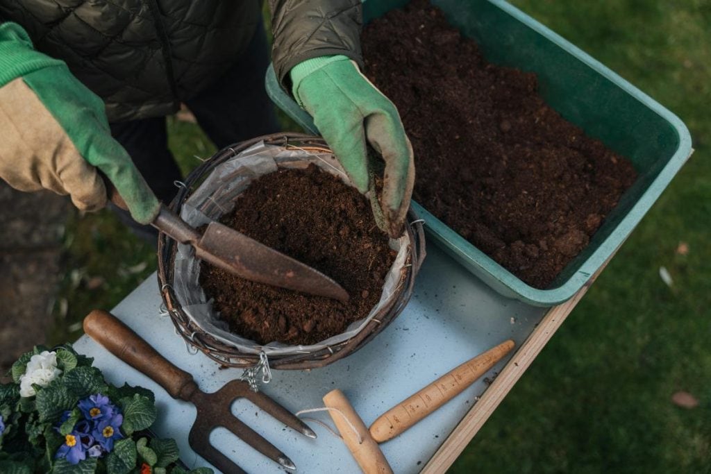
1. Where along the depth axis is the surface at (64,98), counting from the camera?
~78.6 cm
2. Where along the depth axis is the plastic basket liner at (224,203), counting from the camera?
~96.9 cm
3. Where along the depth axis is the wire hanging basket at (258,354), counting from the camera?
~83.4 cm
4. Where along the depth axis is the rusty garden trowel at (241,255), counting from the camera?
~83.6 cm
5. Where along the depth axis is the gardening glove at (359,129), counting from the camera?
~83.4 cm
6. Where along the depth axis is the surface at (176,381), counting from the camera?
~92.2 cm
